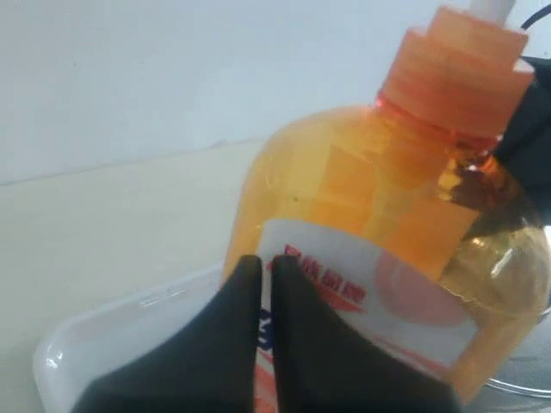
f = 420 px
[request] Tell me the distance from the viewpoint to the white tray at (102, 335). Tell me briefly. (Use absent if it's out of view.)
[reply] About 0.30 metres from the camera.
